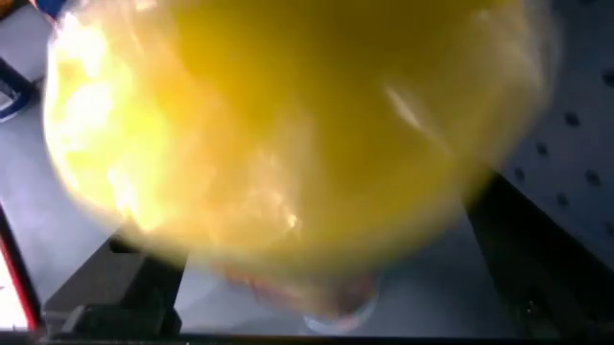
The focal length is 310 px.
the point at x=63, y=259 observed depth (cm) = 25.8
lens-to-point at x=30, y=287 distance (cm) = 24.8
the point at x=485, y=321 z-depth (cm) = 20.6
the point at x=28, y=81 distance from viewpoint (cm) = 36.6
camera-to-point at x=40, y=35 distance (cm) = 43.0
